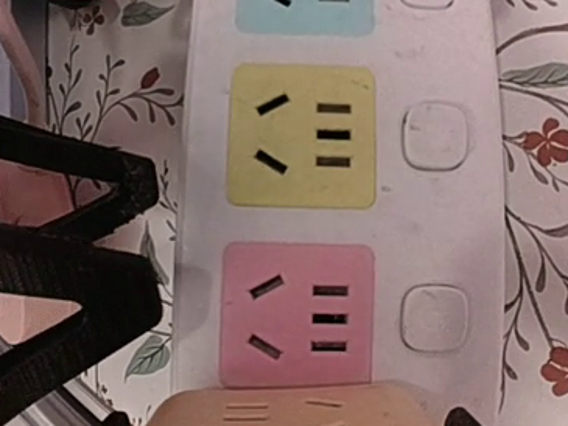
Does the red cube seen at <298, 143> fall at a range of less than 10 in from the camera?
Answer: This image doesn't seem to have a red cube in it.
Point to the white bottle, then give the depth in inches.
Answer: I can't find the white bottle in this picture.
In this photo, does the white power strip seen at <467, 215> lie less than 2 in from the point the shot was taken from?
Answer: No.
